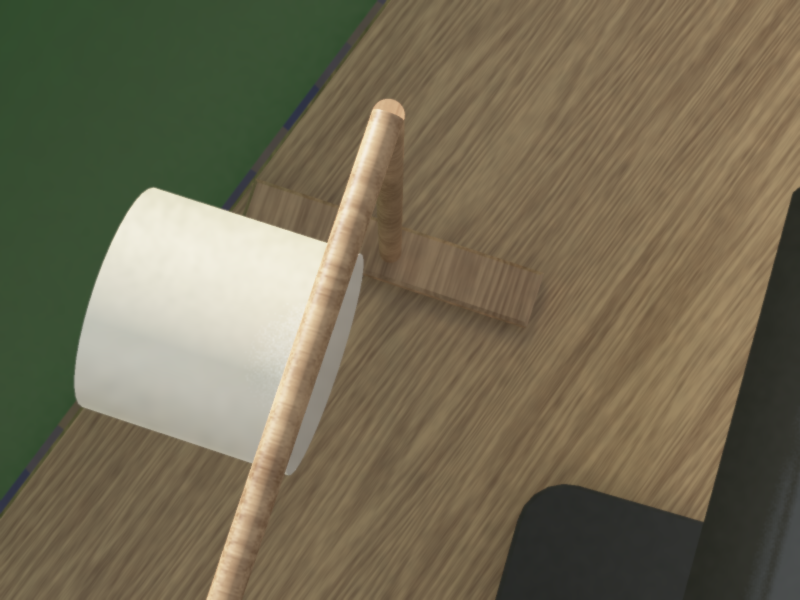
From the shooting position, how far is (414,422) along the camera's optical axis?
1.06 meters

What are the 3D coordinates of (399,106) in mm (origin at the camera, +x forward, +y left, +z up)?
(714, 0, 68)

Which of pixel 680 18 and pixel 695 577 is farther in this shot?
pixel 680 18

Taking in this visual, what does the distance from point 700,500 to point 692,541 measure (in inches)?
0.99

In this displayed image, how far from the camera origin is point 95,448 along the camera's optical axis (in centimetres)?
105.9

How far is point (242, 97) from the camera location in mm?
1732

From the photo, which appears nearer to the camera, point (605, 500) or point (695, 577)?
point (695, 577)

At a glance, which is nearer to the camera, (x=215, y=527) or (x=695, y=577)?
(x=695, y=577)

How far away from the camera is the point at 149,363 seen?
741 millimetres

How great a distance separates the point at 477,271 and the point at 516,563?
153 millimetres

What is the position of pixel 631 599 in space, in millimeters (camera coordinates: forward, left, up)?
(1039, -119, -154)

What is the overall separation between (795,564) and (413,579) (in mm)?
362

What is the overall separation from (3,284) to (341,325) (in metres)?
0.69

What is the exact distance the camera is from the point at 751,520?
2.742ft

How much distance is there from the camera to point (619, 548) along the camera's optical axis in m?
1.04

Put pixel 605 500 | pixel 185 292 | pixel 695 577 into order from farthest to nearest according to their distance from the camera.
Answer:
1. pixel 605 500
2. pixel 695 577
3. pixel 185 292

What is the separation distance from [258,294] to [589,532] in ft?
1.18

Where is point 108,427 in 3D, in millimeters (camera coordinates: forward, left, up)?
(1061, 153, -67)

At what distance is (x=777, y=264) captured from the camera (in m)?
0.97

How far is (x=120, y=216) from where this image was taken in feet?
5.29

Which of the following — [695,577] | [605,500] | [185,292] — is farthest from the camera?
[605,500]

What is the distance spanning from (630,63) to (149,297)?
0.43 metres

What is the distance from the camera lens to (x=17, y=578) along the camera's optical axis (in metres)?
1.05
